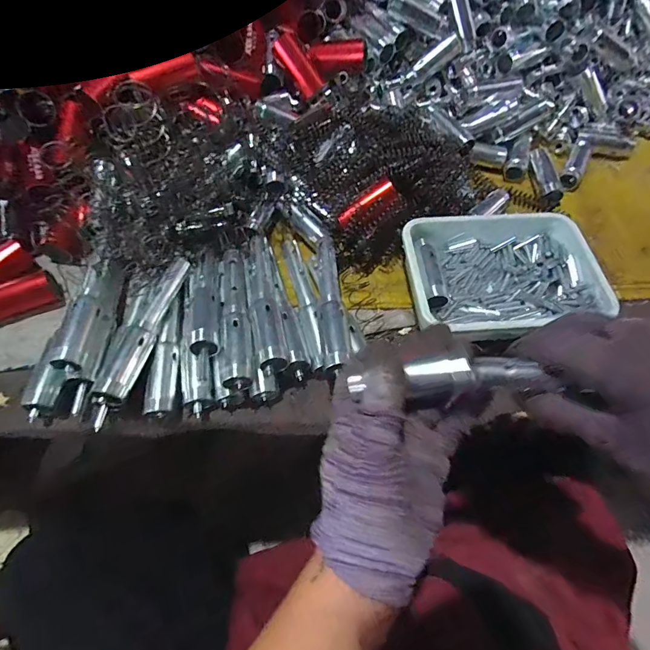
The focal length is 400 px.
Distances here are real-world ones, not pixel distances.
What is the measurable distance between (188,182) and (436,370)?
1.051 ft

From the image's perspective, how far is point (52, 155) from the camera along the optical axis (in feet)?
1.261

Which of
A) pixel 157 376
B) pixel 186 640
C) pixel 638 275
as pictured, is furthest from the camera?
pixel 638 275

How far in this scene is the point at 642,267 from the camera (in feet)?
1.366

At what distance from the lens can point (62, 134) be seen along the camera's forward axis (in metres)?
0.389

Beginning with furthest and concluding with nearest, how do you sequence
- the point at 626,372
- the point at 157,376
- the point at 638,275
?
the point at 638,275 → the point at 157,376 → the point at 626,372

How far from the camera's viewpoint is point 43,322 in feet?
1.237

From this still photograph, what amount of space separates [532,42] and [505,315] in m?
0.364

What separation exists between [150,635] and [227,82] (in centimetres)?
52.2

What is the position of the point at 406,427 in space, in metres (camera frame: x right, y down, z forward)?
(0.049, 0.061, 0.238)

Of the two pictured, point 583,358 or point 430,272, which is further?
point 430,272

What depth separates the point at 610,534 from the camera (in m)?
0.453

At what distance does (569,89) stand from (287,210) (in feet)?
1.282

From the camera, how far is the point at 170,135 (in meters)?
0.394

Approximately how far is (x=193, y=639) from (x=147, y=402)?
9.36 inches

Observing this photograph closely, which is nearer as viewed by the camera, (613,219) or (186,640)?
(186,640)

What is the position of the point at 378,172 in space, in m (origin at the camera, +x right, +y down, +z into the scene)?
(0.056, -0.160, 0.417)

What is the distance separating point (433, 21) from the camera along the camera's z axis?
1.467 ft

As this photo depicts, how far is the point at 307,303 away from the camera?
366mm

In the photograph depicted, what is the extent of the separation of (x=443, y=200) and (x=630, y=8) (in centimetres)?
40.1

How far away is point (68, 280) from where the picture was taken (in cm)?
39.3

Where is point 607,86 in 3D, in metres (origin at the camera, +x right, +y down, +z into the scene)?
(0.365, -0.308, 0.514)
